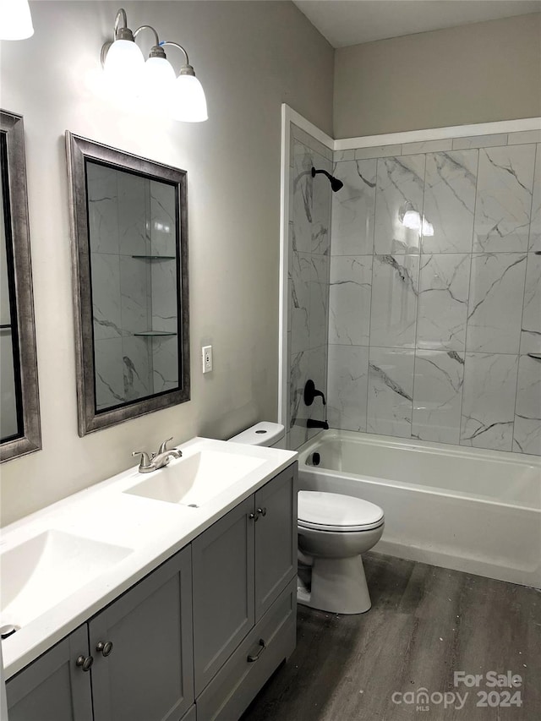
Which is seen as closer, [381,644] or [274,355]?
[381,644]

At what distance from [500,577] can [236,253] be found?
6.62ft

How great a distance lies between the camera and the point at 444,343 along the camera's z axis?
11.0ft

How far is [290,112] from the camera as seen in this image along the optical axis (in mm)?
2852

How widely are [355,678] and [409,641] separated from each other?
325 millimetres

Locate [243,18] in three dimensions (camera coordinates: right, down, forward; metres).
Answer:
(-0.12, -1.48, 2.40)

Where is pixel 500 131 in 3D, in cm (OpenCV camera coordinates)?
(128, -128, 309)

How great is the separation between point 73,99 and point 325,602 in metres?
2.17

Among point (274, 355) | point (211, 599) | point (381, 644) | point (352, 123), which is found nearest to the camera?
point (211, 599)

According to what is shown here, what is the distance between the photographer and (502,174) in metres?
3.12

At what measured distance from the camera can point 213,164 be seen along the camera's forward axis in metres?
2.25

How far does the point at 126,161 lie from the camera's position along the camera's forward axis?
178 cm

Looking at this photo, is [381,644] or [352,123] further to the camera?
[352,123]

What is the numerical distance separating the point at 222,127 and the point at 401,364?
6.10ft

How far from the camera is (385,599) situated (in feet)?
8.34

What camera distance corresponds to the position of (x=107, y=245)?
1747 millimetres

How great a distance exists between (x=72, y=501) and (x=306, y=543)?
1.14m

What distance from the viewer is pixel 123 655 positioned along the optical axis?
1216mm

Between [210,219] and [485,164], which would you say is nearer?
[210,219]

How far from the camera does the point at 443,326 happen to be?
11.0 feet

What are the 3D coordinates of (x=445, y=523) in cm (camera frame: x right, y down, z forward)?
(89, 83, 280)

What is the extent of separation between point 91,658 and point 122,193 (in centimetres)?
133

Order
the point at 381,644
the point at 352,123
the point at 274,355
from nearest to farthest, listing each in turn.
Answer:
the point at 381,644 < the point at 274,355 < the point at 352,123
